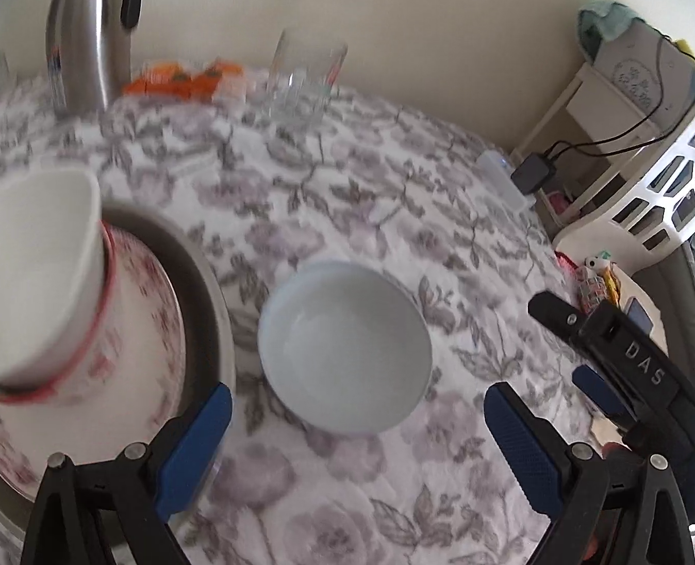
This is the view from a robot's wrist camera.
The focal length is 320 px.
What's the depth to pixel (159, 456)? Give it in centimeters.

That's 6.3 centimetres.

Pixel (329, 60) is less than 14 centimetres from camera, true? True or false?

False.

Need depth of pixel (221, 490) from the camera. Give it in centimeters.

Roughly 16.3 centimetres from the viewpoint.

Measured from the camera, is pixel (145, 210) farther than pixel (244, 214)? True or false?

False.

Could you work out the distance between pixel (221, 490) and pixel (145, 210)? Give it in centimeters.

~19.4 centimetres

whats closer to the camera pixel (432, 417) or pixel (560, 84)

The nearer one is pixel (432, 417).

